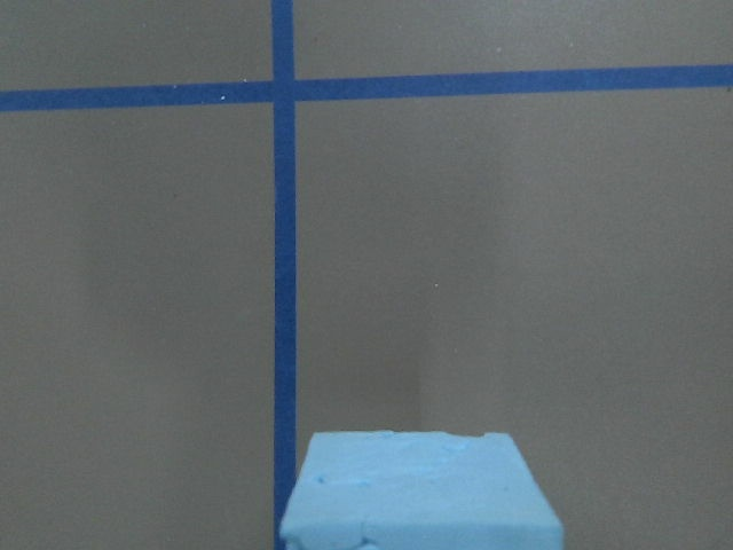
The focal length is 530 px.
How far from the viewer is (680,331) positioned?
9.09 inches

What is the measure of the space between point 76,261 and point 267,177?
0.098 m

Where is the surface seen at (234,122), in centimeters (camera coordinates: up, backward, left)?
(7.0, -24.4, 6.1)

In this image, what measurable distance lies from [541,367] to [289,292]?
4.62 inches

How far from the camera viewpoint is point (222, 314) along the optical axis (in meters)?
0.242

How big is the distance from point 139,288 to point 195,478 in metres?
0.091

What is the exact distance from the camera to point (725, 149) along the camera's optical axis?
232 millimetres

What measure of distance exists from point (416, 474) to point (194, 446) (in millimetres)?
143

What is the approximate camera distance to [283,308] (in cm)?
24.1

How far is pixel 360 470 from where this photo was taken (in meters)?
0.138

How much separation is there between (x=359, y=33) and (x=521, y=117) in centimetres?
8.3

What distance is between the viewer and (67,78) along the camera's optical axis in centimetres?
24.9

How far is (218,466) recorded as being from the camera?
241mm

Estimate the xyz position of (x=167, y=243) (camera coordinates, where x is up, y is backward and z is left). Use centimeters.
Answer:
(1.4, -24.4, 9.2)

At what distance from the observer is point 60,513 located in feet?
0.803

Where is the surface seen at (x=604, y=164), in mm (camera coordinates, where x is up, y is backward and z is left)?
(48, -234, -105)

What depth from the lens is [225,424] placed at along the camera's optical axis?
0.241m

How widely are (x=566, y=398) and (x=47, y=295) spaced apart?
0.242 meters
